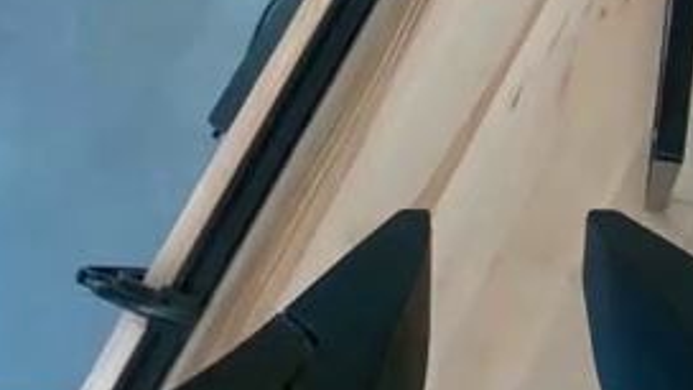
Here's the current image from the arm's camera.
**Question:** In this picture, how far from the camera is pixel <365, 93>?
**Answer:** 51.2 cm

**Question:** How far back from the lens is pixel <549, 251>?
**Answer:** 46.8 cm

**Question:** Is pixel <57, 274> more remote from the camera than pixel <250, 205>?
**Answer:** Yes

**Question:** Give an estimate of the distance between pixel <549, 251> and pixel <6, 169>.
**Answer:** 137.3 cm

**Question:** What is the distance between pixel <250, 205> and pixel <19, 373>, measured point to point?
**Answer:** 119.6 cm

**Question:** Looking at this photo, what's the depth of pixel <355, 337>?
**Answer:** 7.2 cm

